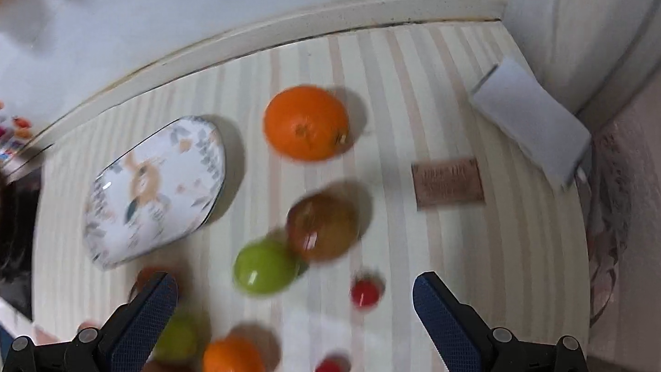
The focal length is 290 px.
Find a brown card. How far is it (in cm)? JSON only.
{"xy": [447, 184], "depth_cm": 25.0}
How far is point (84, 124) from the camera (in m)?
0.481
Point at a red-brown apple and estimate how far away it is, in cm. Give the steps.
Pixel: (321, 225)
Opposite edges: (287, 236), (359, 218)
Size in the image = sqrt((359 - 287)^2 + (236 - 218)^2) = 74 px
Physical size ≈ 6.1 cm
Distance = focal length * physical size / size in the image = 290 * 6.1 / 74 = 23.9 cm
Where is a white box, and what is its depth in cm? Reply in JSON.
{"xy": [530, 120], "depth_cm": 22.1}
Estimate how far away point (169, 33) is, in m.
0.328
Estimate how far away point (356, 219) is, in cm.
22.4
